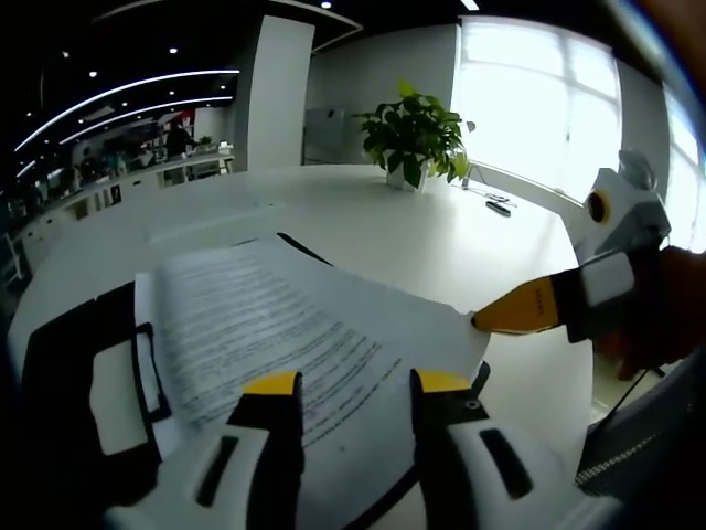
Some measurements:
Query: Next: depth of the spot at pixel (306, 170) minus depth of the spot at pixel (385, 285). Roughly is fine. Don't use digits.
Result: six hundred eighty millimetres
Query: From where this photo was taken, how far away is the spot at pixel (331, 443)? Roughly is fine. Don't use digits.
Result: ninety-four millimetres
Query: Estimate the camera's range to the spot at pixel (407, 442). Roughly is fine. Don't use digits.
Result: ninety-six millimetres
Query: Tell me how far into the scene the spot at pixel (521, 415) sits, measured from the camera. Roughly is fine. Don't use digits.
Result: one hundred thirteen millimetres
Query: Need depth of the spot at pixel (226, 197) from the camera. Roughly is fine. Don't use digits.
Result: five hundred eleven millimetres
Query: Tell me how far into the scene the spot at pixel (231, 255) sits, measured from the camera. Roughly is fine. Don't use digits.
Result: two hundred fifty millimetres
